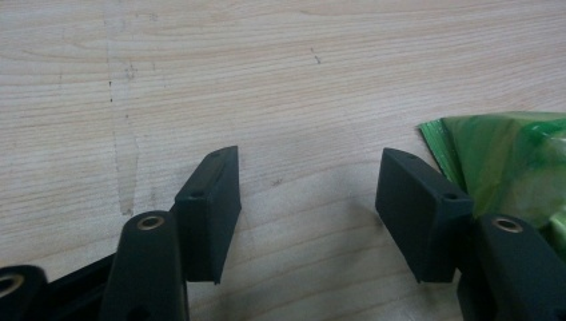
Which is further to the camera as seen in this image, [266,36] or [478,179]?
[266,36]

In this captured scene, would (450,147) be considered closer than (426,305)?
No

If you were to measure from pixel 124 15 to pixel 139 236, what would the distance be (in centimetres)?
14.3

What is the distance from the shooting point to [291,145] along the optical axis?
123 millimetres

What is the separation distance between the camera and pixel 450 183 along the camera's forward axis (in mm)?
75

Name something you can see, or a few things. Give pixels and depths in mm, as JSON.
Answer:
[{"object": "wrapper", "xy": [506, 167], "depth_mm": 94}]

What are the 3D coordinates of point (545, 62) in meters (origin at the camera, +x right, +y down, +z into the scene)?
(0.142, -0.054, 0.156)

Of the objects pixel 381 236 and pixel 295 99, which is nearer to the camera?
pixel 381 236

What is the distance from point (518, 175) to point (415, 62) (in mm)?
84

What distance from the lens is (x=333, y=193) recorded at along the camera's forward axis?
0.113m

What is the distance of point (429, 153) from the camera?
12.5 centimetres

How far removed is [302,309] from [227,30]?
5.38 inches

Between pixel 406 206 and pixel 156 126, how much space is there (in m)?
0.102

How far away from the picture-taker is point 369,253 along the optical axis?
10.3 cm

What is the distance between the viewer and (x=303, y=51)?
0.149 meters

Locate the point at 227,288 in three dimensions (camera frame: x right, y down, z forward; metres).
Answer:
(-0.018, 0.042, 0.096)

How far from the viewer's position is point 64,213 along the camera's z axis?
0.104 meters

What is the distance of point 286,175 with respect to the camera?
0.116 meters
